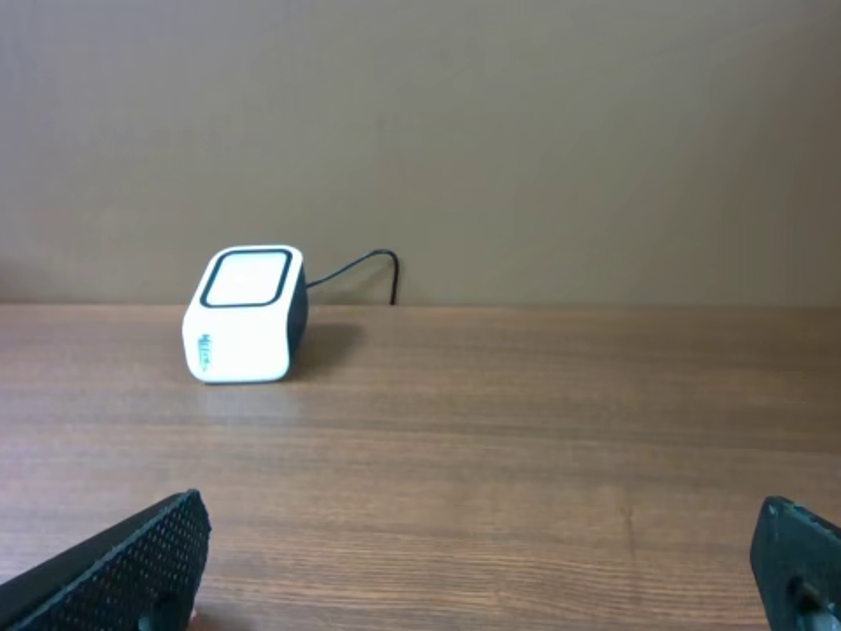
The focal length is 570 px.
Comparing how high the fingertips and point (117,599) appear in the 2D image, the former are higher.
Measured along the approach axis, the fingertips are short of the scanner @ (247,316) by 14.3 in.
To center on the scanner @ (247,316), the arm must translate left.
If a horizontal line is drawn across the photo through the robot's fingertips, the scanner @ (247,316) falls above it.
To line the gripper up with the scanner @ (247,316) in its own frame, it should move 7.8 in left and 5.1 in down.
